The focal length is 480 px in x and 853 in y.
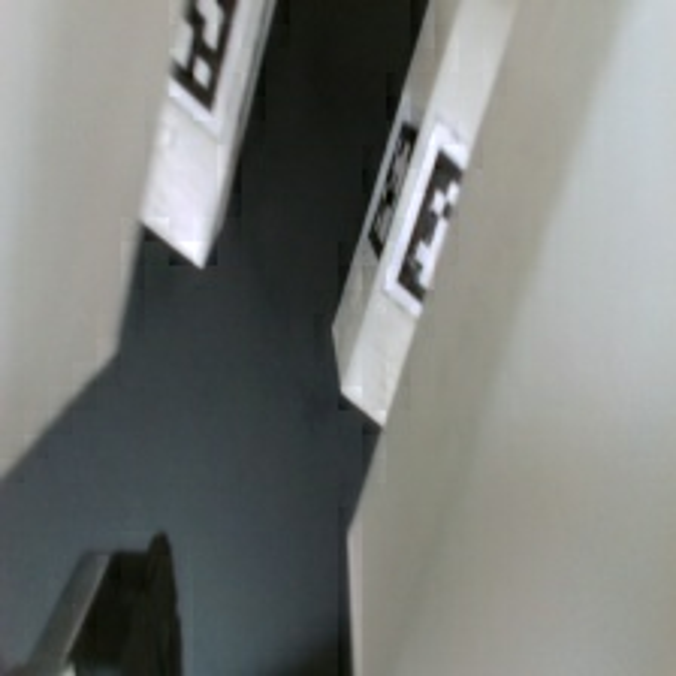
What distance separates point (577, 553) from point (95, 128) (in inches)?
2.12

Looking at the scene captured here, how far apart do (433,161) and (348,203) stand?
0.04 metres

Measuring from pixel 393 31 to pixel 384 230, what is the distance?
0.04 m

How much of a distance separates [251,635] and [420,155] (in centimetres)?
11.0

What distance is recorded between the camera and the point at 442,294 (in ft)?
0.21

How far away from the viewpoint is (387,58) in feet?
0.45

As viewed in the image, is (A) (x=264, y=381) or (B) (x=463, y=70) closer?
(B) (x=463, y=70)

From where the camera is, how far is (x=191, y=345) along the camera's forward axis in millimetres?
148

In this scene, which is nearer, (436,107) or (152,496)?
(436,107)

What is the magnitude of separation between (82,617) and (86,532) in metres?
0.10

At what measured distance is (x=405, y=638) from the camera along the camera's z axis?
50 mm

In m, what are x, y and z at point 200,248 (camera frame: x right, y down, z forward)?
(-0.034, -0.011, 0.113)

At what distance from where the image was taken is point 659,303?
1.72 inches

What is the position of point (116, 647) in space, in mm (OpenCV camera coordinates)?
(-32, 25, 68)

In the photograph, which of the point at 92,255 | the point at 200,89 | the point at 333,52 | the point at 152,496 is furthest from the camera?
the point at 152,496

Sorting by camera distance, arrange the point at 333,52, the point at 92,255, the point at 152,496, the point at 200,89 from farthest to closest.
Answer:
the point at 152,496 > the point at 333,52 > the point at 200,89 > the point at 92,255

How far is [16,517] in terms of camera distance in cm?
15.6

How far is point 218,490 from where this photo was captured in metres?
0.16

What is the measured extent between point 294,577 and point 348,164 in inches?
3.15

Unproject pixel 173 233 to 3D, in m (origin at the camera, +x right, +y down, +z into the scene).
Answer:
(-0.040, -0.013, 0.112)

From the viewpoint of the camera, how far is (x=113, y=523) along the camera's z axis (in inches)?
6.19

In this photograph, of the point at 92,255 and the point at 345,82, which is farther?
the point at 345,82

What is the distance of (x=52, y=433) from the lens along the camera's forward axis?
152 mm
